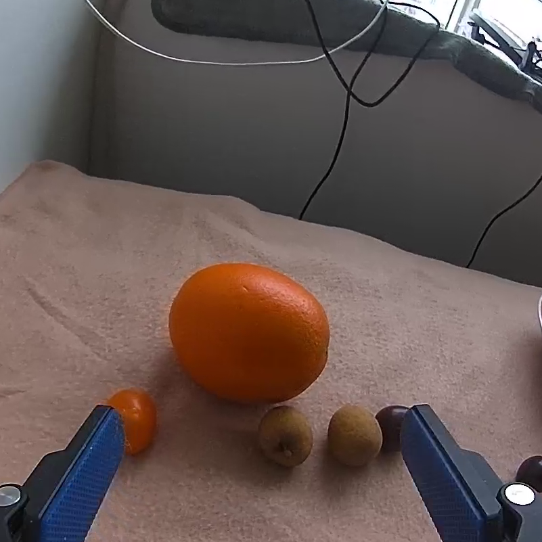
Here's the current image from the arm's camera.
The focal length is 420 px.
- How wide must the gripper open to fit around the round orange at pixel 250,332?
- 7.2 cm
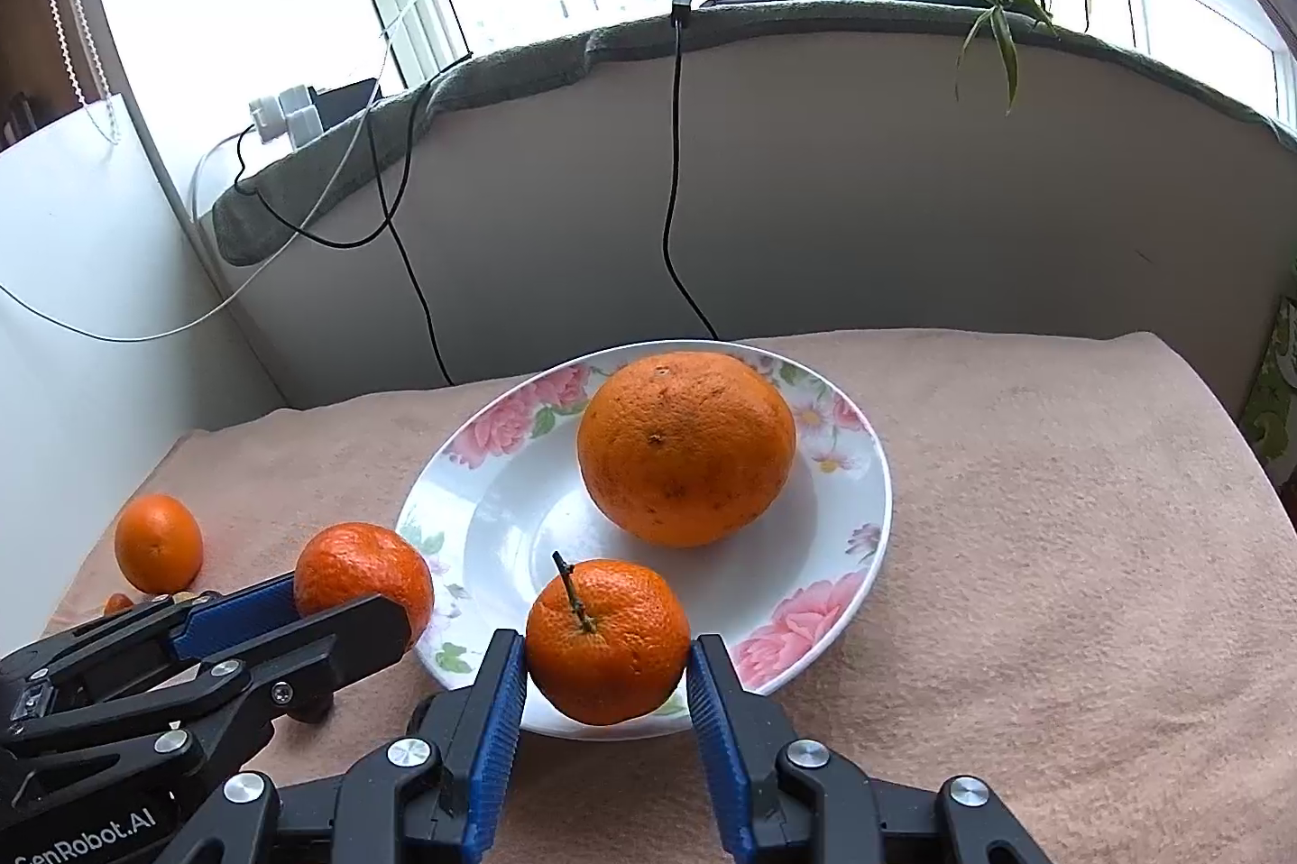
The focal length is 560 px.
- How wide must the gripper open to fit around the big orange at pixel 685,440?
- 6.7 cm
